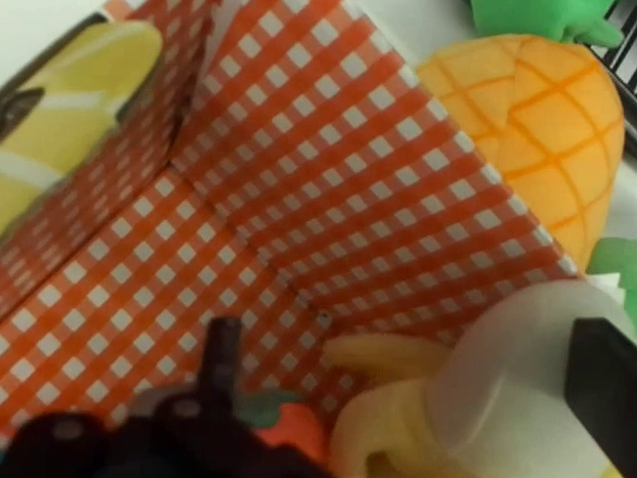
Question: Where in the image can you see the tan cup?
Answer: This image doesn't seem to have a tan cup in it.

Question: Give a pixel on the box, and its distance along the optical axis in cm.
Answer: (322, 98), 18.6 centimeters

